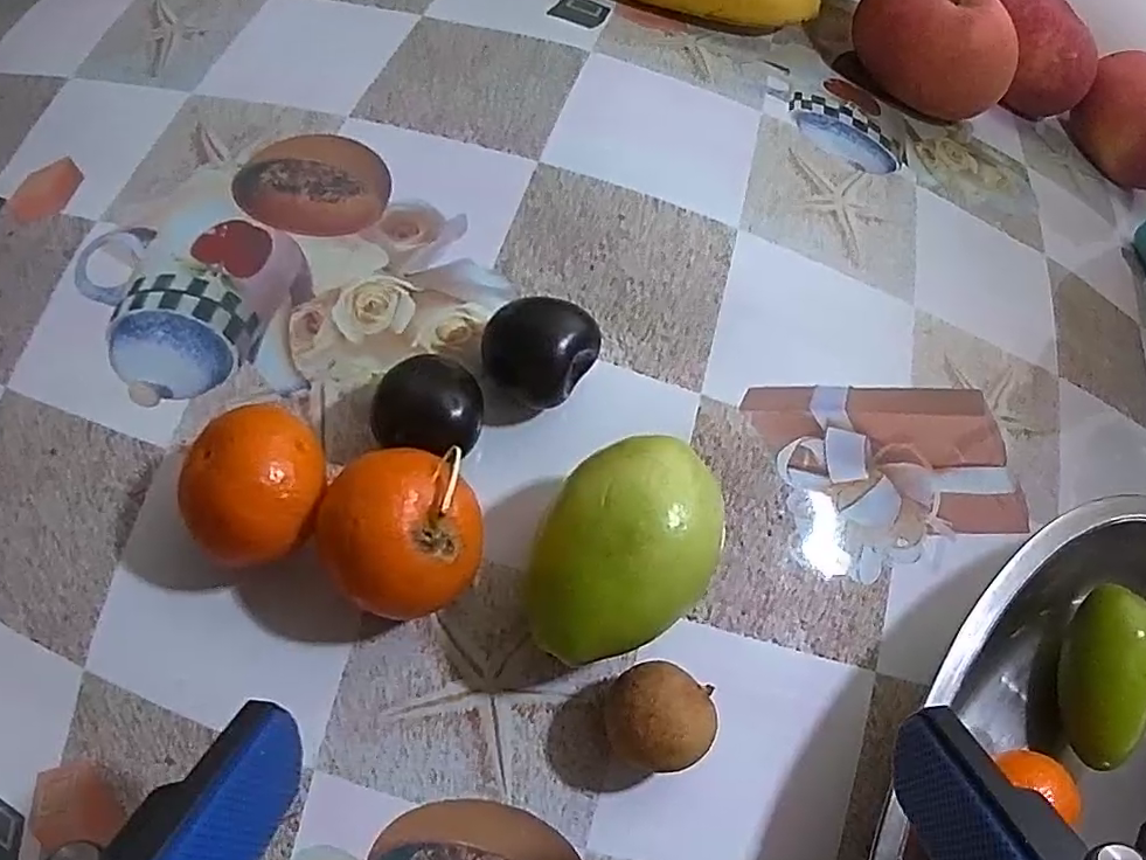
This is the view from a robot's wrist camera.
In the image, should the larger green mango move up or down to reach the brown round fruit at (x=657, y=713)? Down
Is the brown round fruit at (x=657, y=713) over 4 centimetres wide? No
